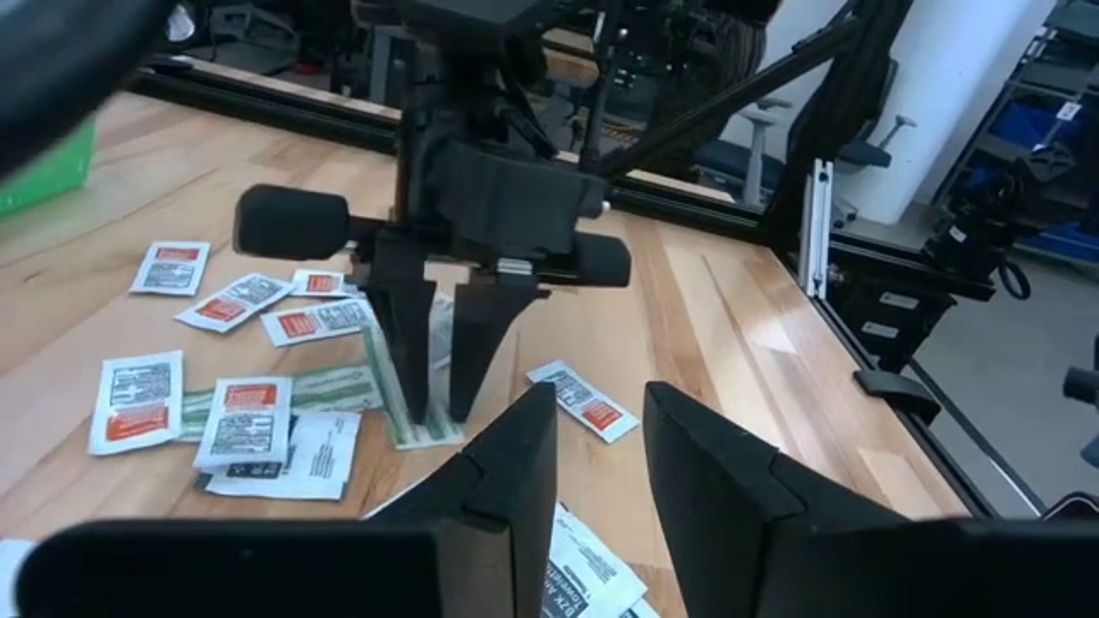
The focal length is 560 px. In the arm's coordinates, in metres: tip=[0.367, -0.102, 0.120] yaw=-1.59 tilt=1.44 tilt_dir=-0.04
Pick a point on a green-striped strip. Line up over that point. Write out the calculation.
Green-striped strip: at (428, 430)
Going straight down, the gripper lands: below the picture
Gap right in the picture ≈ -0.048 m
Gap up in the picture ≈ 0.126 m
Picture right, in the arm's axes = (cos(yaw), sin(yaw)) = (cos(-1.59), sin(-1.59)) = (-0.019, -1.000)
Picture up, in the arm's axes = (-sin(yaw), cos(yaw)) = (1.000, -0.019)
Move = gap right × picture right + gap up × picture up = -0.048 × (-0.019, -1.000) + 0.126 × (1.000, -0.019) = (0.127, 0.046) m
New position = tip + move = (0.367, -0.102) + (0.127, 0.046) = (0.494, -0.056) m
Length of the move = √(0.127² + 0.046²) = 0.135 m
Lined up already (within 0.02 m)? 0.135 ≥ 0.02, so no
